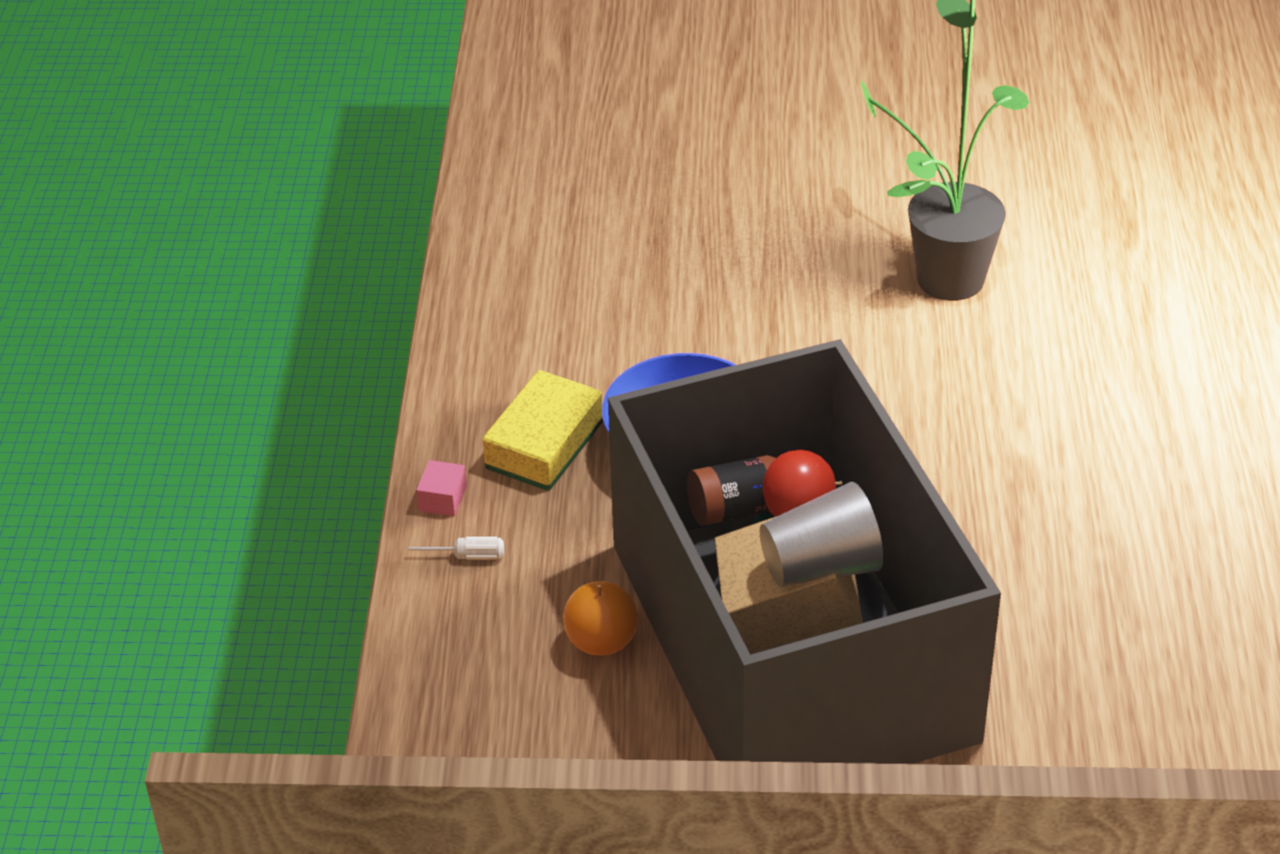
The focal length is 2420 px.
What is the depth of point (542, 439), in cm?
207.6
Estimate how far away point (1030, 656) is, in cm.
193.5
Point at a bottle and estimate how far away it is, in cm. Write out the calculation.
Position in the image: (728, 490)
Edges: (688, 499), (762, 485)
Span in pixels = sqrt((762 - 688)**2 + (499 - 485)**2) = 75 px
True span ~ 6.1 cm
Depth = focal length * true span / span in pixels = 2420 * 6.1 / 75 = 196.8 cm
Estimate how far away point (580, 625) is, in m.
1.912
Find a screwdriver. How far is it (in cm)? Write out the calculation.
Position in the image: (472, 548)
Edges: (408, 548), (503, 548)
Span in pixels = 503 - 408 = 95 px
True span ~ 8.1 cm
Depth = focal length * true span / span in pixels = 2420 * 8.1 / 95 = 206.3 cm
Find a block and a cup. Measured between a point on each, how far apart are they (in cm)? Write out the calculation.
Block: at (441, 488), depth ~ 205.3 cm
Cup: at (823, 538), depth ~ 180.3 cm
Gap across the image ~ 30.7 cm
Depth gap = 205.3 - 180.3 = 25.0 cm
Total distance = sqrt(gap across the image**2 + depth gap**2) = sqrt(30.7**2 + 25.0**2) = 39.6 cm
